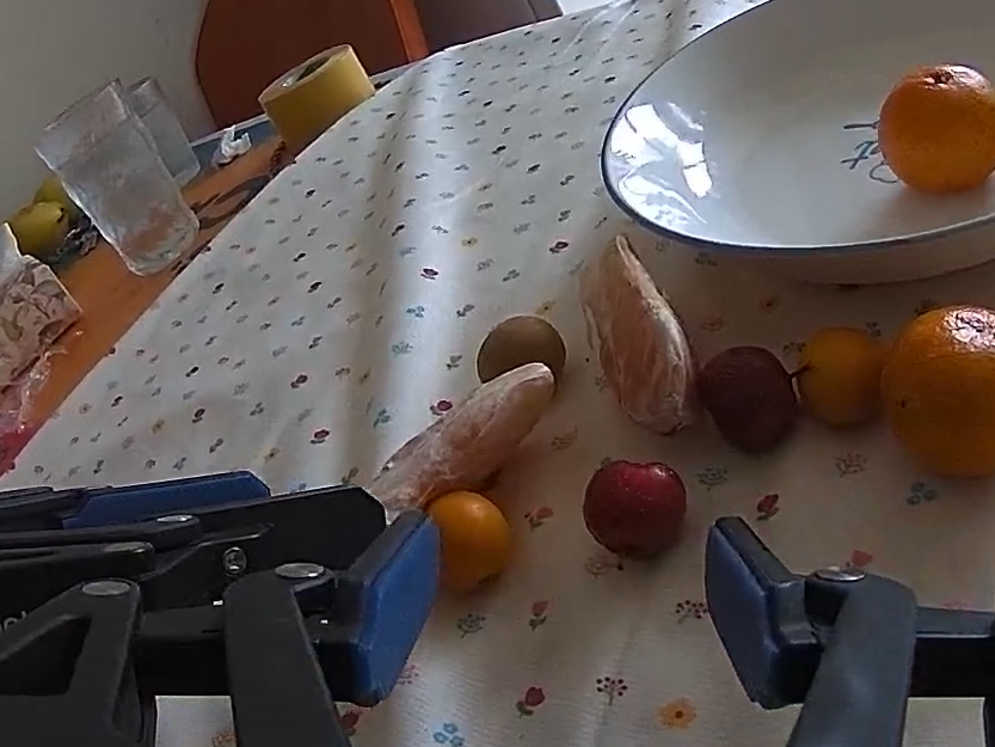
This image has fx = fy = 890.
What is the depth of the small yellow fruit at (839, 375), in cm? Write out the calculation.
Real size ≈ 2.4 cm
Endpoints: (834, 426), (845, 327)
Size in the image = sqrt((845 - 834)^2 + (426 - 327)^2) = 100 px
Depth = focal length * real size / size in the image = 890 * 2.4 / 100 = 21.4 cm
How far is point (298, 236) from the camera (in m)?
0.48
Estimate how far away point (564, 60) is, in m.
0.54
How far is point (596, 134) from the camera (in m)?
0.42
